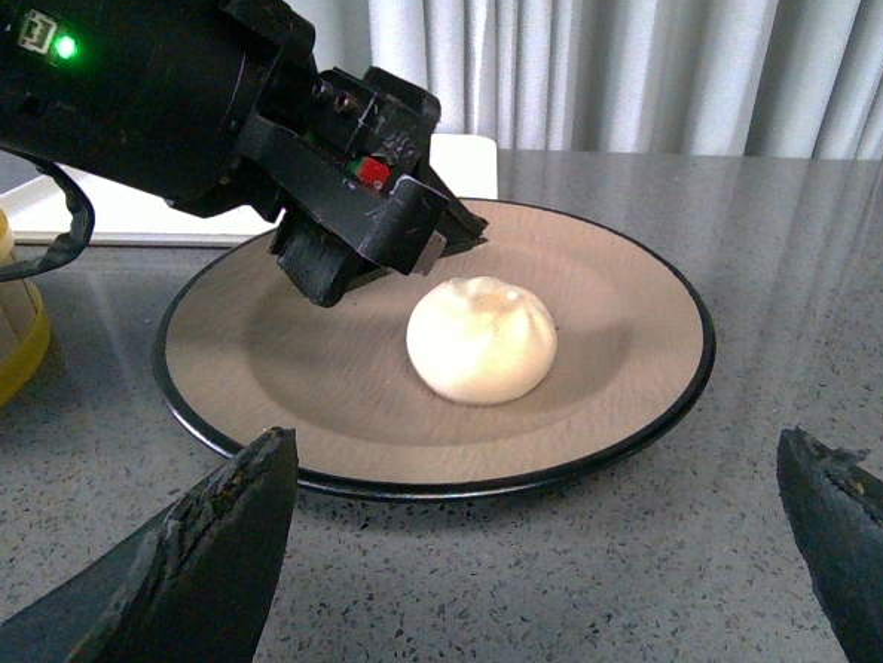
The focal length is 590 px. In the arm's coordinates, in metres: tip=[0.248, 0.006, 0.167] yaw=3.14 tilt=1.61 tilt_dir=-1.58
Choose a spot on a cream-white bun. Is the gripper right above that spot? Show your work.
Cream-white bun: at (482, 339)
Spot straight below the gripper: below the image
Gap right in the image: about -0.006 m
Gap up in the image: about 0.104 m
Image right, in the arm's axes = (cos(yaw), sin(yaw)) = (cos(3.14), sin(3.14)) = (-1.000, 0.002)
Image up, in the arm's axes = (-sin(yaw), cos(yaw)) = (-0.002, -1.000)
Move = gap right * image right + gap up * image up = -0.006 * (-1.000, 0.002) + 0.104 * (-0.002, -1.000) = (0.006, -0.104) m
Target = tip + move = (0.248, 0.006) + (0.006, -0.104) = (0.254, -0.098) m
Length of the move = sqrt(0.006^2 + (-0.104)^2) = 0.104 m
Lined up (within 0.02 m)? 0.104 >= 0.02, so no
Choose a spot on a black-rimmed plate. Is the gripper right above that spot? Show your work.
Black-rimmed plate: at (625, 320)
Spot straight below the gripper: below the image
Gap right in the image: about 0.057 m
Gap up in the image: about 0.152 m
Image right, in the arm's axes = (cos(yaw), sin(yaw)) = (cos(3.14), sin(3.14)) = (-1.000, 0.002)
Image up, in the arm's axes = (-sin(yaw), cos(yaw)) = (-0.002, -1.000)
Move = gap right * image right + gap up * image up = 0.057 * (-1.000, 0.002) + 0.152 * (-0.002, -1.000) = (-0.057, -0.152) m
Target = tip + move = (0.248, 0.006) + (-0.057, -0.152) = (0.191, -0.146) m
Length of the move = sqrt((-0.057)^2 + (-0.152)^2) = 0.162 m
Lined up (within 0.02 m)? 0.162 >= 0.02, so no
